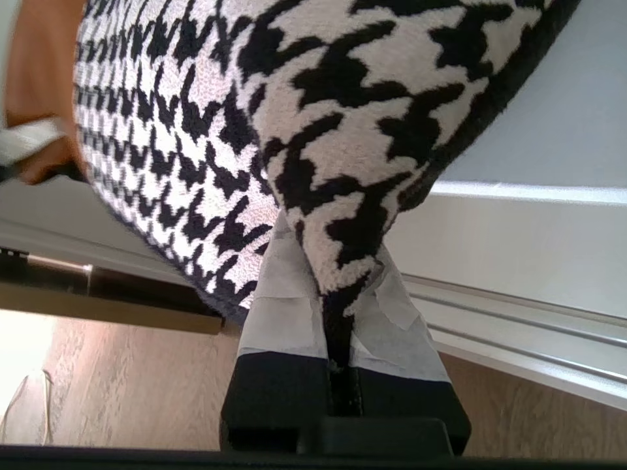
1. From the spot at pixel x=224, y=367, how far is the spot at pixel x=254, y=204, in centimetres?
92.8
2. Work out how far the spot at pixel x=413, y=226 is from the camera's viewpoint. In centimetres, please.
68.1
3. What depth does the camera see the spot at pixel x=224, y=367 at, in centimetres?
99.7
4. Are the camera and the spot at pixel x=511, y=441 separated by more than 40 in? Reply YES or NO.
NO.
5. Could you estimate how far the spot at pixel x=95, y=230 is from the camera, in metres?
0.622
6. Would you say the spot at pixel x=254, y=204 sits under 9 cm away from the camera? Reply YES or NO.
NO.
